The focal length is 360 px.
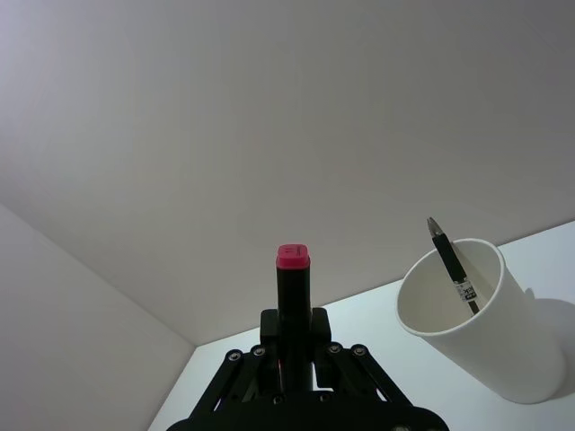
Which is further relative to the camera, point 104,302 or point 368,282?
point 104,302

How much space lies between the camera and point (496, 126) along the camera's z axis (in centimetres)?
31.3

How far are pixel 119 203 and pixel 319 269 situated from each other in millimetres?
368

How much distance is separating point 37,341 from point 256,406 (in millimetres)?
799

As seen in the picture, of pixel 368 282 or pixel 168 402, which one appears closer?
pixel 368 282

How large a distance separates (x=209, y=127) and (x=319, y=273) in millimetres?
272

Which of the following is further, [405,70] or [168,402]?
[168,402]

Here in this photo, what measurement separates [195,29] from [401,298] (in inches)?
12.71

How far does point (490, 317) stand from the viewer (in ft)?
0.733

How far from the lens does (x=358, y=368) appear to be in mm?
139

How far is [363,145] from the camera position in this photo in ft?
1.232

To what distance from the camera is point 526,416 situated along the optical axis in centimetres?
27.6

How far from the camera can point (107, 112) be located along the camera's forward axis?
478 millimetres

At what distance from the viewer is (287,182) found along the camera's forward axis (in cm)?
45.0

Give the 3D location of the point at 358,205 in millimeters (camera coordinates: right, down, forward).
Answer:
(90, -13, 433)

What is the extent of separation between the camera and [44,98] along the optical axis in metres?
0.500

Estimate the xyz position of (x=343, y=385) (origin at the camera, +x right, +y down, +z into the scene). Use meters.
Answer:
(0.023, 0.067, 0.138)

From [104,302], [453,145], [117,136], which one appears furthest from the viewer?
[104,302]

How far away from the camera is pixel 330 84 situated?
0.343 metres

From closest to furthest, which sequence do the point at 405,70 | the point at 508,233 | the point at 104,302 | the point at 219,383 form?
1. the point at 219,383
2. the point at 405,70
3. the point at 508,233
4. the point at 104,302

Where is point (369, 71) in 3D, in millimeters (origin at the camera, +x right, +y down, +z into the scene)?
(77, -132, 321)

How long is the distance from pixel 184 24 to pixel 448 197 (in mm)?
329

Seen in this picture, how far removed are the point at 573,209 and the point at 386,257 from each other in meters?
0.207
